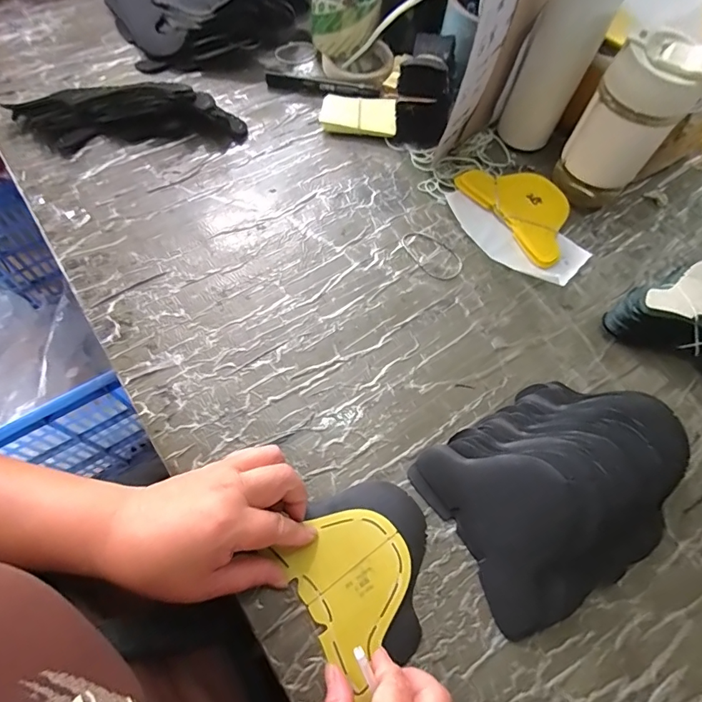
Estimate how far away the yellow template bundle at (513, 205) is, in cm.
50.2
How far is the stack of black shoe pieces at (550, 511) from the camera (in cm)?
34.3
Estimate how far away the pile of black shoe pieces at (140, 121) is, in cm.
51.6
